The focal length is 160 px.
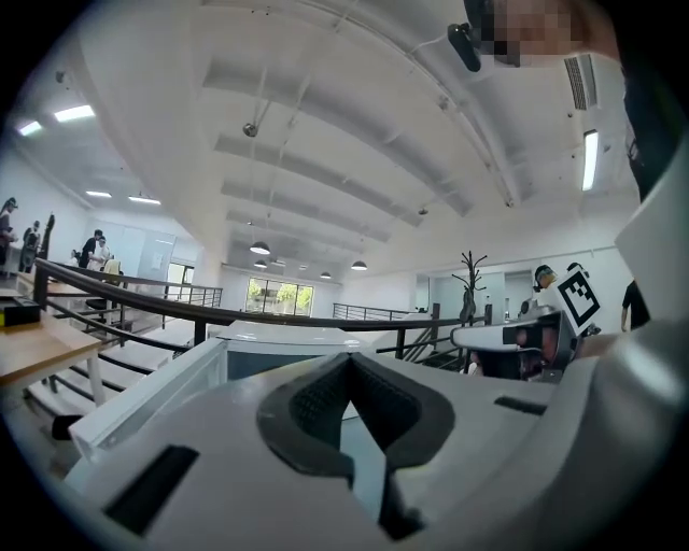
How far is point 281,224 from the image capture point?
16.227ft

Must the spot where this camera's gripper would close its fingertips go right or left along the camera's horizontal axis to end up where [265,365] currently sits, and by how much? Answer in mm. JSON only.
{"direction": "left", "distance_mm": 225}

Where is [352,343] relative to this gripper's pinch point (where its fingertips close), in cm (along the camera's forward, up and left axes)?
(37.7, -17.0, -1.3)

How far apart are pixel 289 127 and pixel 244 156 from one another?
1.423 meters

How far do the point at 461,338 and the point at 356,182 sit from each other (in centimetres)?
395.2

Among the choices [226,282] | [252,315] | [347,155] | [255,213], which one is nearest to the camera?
[252,315]

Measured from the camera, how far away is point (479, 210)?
337.7 cm

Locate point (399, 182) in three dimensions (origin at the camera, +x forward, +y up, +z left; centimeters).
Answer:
(321.3, 200.3, -119.2)

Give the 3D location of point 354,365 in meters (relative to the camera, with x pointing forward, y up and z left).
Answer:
(0.100, -0.062, -0.006)

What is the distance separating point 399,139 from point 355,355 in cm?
317.0

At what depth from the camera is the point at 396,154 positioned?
7.698 ft

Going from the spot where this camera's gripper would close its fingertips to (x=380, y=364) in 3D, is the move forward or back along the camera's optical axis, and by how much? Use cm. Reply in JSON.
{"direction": "back", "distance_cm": 2.0}

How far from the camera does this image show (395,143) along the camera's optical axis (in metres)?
2.252

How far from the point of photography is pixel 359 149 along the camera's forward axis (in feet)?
8.183

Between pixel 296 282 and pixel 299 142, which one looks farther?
pixel 296 282

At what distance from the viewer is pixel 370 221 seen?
4.953 metres

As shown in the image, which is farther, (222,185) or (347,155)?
(222,185)

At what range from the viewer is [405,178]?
3.045m

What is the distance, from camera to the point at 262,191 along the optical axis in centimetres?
368.1

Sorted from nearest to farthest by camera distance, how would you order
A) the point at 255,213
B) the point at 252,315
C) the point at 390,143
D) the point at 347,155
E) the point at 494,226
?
the point at 252,315
the point at 390,143
the point at 347,155
the point at 494,226
the point at 255,213

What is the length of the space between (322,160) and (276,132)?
104.5 cm

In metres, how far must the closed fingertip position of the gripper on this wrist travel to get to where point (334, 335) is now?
0.518

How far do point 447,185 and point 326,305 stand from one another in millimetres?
5196

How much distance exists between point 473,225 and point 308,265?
18.568ft

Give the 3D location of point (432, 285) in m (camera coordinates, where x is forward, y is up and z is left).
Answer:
(5.012, -0.422, -2.867)

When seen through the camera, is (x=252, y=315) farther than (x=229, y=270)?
No

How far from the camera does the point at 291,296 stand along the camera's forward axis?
5784 millimetres
